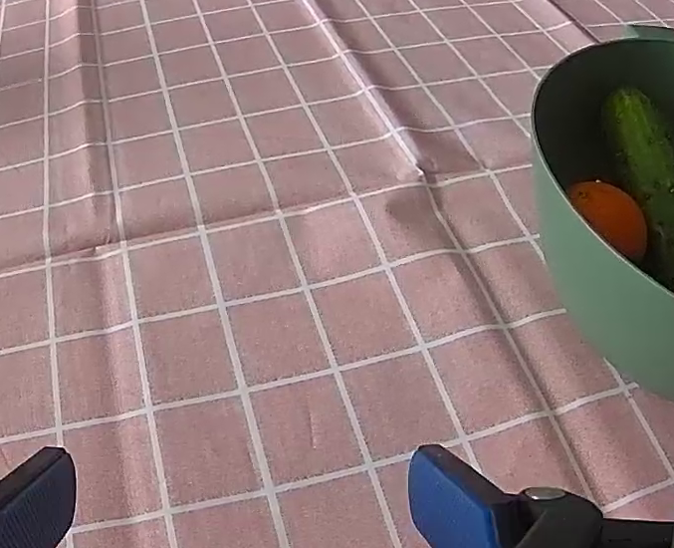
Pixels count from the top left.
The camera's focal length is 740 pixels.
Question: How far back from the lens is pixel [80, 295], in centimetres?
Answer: 33.1

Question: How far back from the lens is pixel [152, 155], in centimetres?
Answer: 39.9

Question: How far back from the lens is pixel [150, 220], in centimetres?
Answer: 36.1

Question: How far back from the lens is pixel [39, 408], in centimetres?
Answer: 28.9

